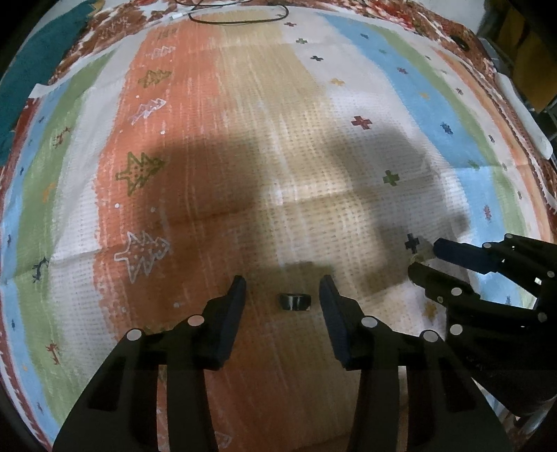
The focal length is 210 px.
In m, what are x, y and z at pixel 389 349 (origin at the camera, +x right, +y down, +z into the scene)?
(0.037, 0.042, 0.059)

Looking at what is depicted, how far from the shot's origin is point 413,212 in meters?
0.147

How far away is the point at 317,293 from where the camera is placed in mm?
127

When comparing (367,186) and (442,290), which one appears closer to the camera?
(442,290)

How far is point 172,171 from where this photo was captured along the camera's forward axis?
5.36 inches

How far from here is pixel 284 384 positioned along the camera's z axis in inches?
4.23

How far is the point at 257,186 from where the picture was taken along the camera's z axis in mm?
139

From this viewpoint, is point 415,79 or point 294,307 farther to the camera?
point 415,79

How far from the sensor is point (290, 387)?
0.351 ft

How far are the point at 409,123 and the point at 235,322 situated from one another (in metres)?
0.233

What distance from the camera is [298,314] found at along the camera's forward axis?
0.122 m

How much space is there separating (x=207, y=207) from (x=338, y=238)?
8.8 cm

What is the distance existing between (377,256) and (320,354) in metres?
0.075

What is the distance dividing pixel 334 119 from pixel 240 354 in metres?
0.191

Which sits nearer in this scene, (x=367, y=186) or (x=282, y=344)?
(x=282, y=344)

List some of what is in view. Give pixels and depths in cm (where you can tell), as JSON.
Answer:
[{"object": "striped cloth", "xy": [243, 138], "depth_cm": 14.9}, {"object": "dark ring", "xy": [294, 301]}, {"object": "white bar", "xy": [525, 115]}, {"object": "teal fabric", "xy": [38, 58]}]

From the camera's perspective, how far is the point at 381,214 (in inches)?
5.66

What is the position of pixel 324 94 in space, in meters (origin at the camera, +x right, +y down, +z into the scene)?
(0.040, -0.129, 0.171)
